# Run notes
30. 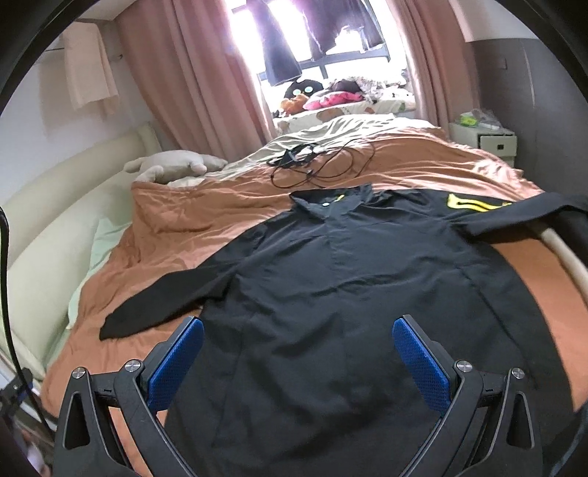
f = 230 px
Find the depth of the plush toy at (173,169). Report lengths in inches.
37.5 inches
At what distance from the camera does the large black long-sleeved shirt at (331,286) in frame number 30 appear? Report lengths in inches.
14.0 inches
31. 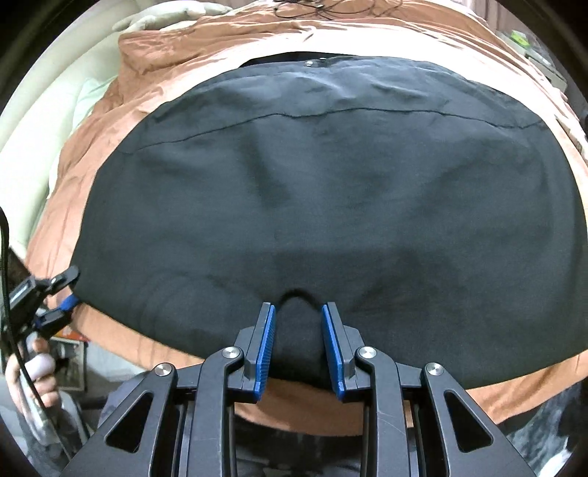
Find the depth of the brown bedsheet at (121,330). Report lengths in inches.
5.5 inches
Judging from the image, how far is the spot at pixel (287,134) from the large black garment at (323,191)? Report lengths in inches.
2.5 inches
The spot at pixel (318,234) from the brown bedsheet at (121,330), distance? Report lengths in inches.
7.0 inches
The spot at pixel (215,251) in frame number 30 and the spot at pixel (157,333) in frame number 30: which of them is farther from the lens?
The spot at pixel (215,251) in frame number 30
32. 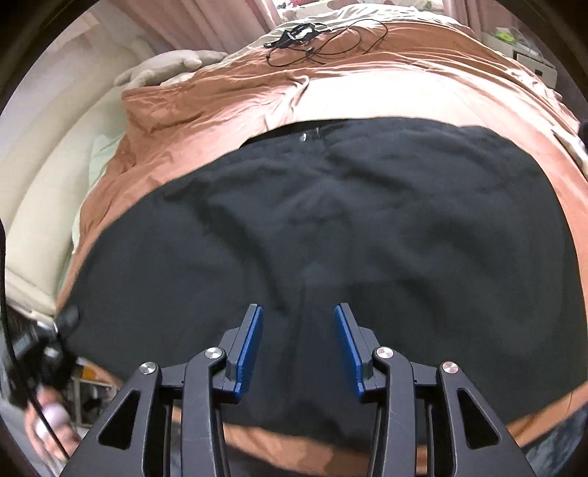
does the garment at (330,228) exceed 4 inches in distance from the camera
Yes
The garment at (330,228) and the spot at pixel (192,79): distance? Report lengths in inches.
34.4 inches
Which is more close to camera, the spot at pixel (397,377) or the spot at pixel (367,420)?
The spot at pixel (397,377)
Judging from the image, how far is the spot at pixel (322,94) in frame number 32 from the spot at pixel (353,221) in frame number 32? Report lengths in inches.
13.1 inches
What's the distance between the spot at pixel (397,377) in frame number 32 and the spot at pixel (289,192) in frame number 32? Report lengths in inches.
8.2 inches
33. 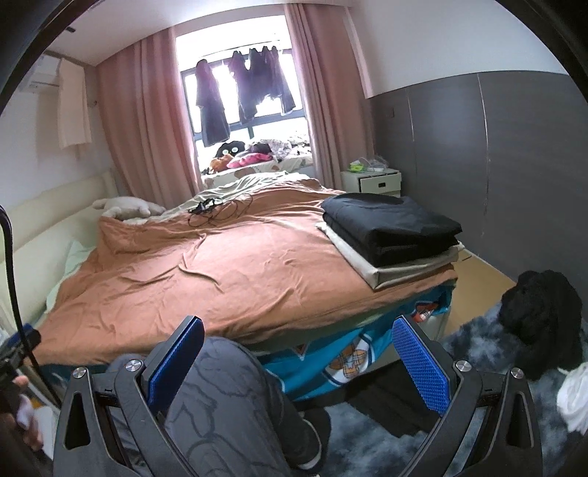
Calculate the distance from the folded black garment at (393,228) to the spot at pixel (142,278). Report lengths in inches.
35.1 inches
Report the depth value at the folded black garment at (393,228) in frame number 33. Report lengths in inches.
17.7 inches
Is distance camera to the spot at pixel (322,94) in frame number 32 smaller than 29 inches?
Yes
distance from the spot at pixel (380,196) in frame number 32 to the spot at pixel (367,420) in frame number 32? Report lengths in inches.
7.3 inches
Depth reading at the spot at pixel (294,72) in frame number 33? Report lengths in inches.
71.3 inches
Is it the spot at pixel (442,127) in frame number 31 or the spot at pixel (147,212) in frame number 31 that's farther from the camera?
The spot at pixel (147,212) in frame number 31
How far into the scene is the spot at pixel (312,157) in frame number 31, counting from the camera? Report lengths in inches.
5.8 inches
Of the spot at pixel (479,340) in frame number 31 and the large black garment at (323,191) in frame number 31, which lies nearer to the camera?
The spot at pixel (479,340) in frame number 31
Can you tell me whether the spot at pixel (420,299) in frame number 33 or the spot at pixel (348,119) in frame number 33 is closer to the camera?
The spot at pixel (420,299) in frame number 33
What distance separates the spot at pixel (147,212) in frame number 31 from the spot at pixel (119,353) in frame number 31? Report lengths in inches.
5.1 inches
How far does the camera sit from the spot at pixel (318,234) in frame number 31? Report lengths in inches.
5.1 inches
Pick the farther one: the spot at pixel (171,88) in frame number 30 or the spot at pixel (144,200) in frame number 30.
The spot at pixel (171,88) in frame number 30
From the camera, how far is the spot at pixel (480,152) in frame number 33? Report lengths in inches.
34.8 inches
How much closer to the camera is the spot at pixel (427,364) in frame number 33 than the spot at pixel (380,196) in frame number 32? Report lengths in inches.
4.8 inches
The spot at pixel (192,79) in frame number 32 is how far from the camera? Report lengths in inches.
23.8 inches
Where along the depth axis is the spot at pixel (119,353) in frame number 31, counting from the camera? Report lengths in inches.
5.3 inches
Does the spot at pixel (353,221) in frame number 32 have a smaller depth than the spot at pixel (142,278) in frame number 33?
Yes
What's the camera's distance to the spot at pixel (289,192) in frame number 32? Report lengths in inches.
9.3 inches
